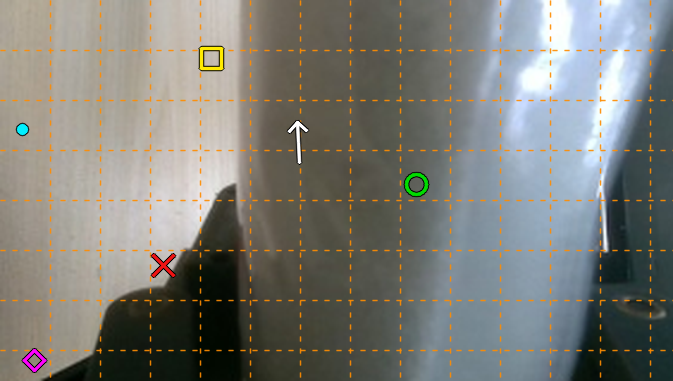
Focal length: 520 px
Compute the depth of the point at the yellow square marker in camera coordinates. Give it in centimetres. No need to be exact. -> 30
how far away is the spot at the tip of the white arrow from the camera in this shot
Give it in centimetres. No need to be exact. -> 6
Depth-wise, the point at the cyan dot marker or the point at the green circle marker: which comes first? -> point at the green circle marker
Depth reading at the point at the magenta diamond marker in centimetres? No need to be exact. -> 17
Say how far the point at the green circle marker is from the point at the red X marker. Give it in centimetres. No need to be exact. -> 21
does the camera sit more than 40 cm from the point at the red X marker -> No.
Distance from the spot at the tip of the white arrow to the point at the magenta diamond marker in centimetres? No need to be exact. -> 16
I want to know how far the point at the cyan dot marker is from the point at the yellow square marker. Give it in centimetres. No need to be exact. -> 15
